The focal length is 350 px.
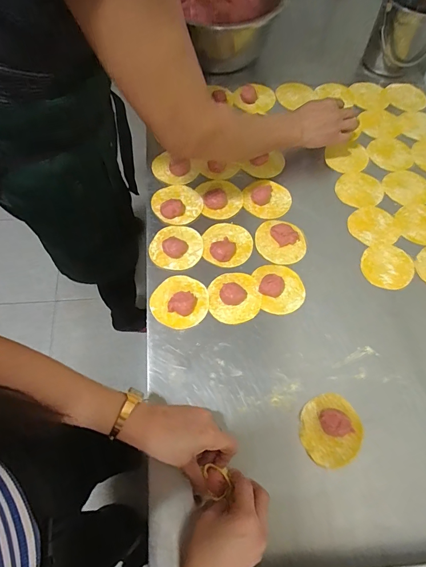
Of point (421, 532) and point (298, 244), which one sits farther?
point (298, 244)

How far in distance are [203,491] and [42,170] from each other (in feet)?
1.620

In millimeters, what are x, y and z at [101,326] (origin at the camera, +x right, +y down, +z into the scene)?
(-416, 161, 1322)

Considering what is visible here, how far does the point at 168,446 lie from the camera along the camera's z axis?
0.386m

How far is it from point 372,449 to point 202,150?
45.3 cm

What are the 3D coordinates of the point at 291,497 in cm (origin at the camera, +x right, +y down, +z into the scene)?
(9.6, 26.2, 43.2)

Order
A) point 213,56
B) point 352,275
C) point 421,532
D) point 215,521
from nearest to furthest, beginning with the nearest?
point 215,521
point 421,532
point 352,275
point 213,56

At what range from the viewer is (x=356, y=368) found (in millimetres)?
496

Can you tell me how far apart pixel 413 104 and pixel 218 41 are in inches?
16.42

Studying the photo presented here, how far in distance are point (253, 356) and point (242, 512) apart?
0.656 ft

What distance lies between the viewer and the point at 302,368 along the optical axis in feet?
1.619

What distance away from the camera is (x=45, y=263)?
1345 millimetres

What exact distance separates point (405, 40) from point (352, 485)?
82.0 cm

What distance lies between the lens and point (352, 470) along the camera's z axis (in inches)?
17.37

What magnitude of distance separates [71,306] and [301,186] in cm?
102.4

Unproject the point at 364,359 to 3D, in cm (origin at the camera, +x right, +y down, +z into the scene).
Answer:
(21.6, 10.8, 50.4)

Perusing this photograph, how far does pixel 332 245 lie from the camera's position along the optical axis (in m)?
0.589

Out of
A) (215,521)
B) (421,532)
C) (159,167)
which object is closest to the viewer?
(215,521)

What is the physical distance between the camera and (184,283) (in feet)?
1.762

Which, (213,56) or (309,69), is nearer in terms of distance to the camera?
(213,56)

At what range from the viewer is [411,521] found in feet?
1.386

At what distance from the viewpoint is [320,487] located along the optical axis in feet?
1.426
